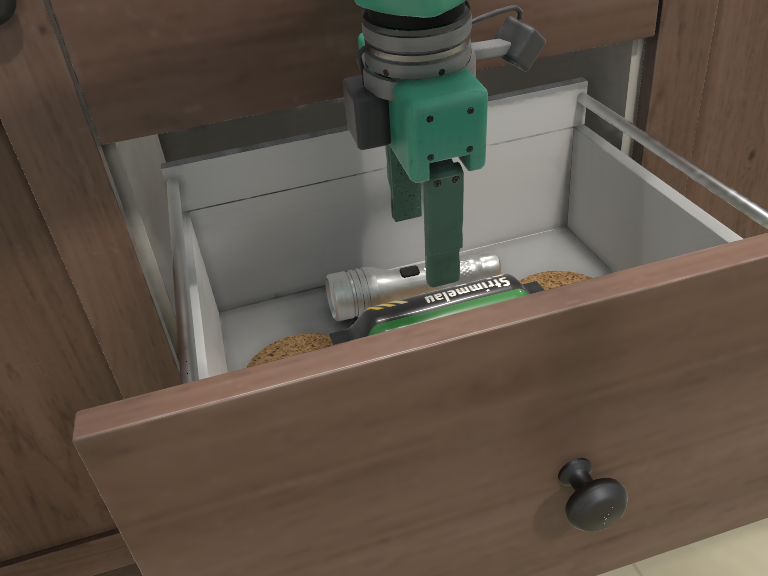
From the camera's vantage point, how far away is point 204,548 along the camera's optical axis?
0.34 m

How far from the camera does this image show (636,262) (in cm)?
62.7

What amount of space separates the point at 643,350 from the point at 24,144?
17.12 inches

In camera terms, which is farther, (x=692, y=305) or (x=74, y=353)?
(x=74, y=353)

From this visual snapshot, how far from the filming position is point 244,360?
24.38 inches

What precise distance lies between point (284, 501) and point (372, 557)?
0.07 meters

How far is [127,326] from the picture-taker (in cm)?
60.6

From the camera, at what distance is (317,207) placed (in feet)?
2.13

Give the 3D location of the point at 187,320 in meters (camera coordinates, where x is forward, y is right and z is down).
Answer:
(0.431, -0.121, 0.020)

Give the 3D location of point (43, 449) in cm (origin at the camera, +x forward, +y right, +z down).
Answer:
(66.3, -32.1, 15.2)

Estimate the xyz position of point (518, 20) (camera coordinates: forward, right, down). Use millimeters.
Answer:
(449, 86, -171)

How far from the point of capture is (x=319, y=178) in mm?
634

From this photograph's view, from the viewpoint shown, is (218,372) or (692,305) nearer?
(692,305)

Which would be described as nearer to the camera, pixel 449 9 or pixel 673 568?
pixel 449 9

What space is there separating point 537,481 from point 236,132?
27.51 inches

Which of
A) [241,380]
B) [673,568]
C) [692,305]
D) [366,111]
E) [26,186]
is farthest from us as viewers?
[673,568]

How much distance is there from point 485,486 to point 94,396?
0.42 metres

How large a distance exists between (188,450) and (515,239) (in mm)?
501

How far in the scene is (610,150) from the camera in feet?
2.07

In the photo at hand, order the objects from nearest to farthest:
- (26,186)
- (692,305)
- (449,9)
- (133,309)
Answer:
(692,305) → (449,9) → (26,186) → (133,309)

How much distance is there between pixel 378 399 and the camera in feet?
1.03

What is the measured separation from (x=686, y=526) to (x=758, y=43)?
17.36 inches

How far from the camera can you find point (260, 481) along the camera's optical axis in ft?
1.06
